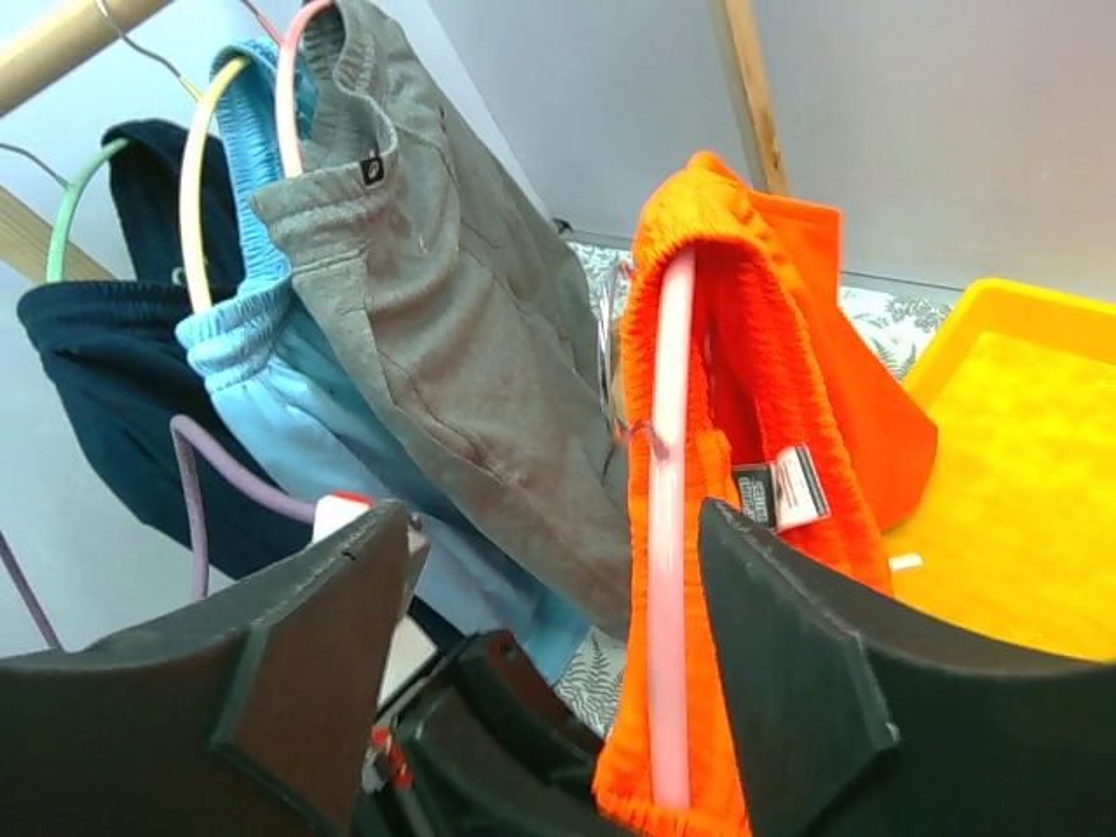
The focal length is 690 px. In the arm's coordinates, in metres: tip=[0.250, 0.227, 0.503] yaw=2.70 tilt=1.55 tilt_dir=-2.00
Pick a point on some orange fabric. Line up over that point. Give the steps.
Orange fabric: at (785, 375)
Going straight down, the gripper lands at: (672, 648)
Error right in the image ~ 0.052 m
Error up in the image ~ 0.112 m
Image right, in the arm's axes = (cos(yaw), sin(yaw)) = (cos(2.70), sin(2.70)) = (-0.904, 0.427)
Image up, in the arm's axes = (-sin(yaw), cos(yaw)) = (-0.427, -0.904)
Move = error right * image right + error up * image up = 0.052 * (-0.904, 0.427) + 0.112 * (-0.427, -0.904) = (-0.095, -0.079) m
Goal = tip + move = (0.250, 0.227) + (-0.095, -0.079) = (0.155, 0.148) m
Distance to move = sqrt((-0.095)**2 + (-0.079)**2) = 0.124 m
Lined up before moving (within 0.02 m)? 0.124 >= 0.02, so no
